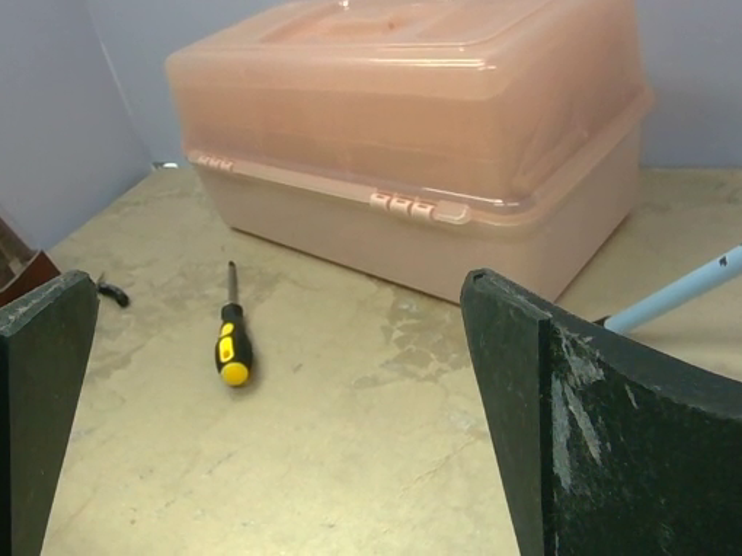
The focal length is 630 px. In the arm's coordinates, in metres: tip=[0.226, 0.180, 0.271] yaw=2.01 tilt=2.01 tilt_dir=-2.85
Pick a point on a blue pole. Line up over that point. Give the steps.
Blue pole: pixel (716, 271)
Going straight down, the gripper lands: below the image
Gap right in the image ≈ 0.196 m
Gap up in the image ≈ 0.160 m
Image right, in the arm's axes = (cos(yaw), sin(yaw)) = (cos(2.01), sin(2.01)) = (-0.425, 0.905)
Image up, in the arm's axes = (-sin(yaw), cos(yaw)) = (-0.905, -0.425)
Move = gap right × image right + gap up × image up = 0.196 × (-0.425, 0.905) + 0.160 × (-0.905, -0.425) = (-0.228, 0.109) m
Goal = tip + move = (0.226, 0.180) + (-0.228, 0.109) = (-0.002, 0.289) m
Length of the move = √((-0.228)² + 0.109²) = 0.253 m
Lined up before moving (within 0.02 m)? 0.253 ≥ 0.02, so no
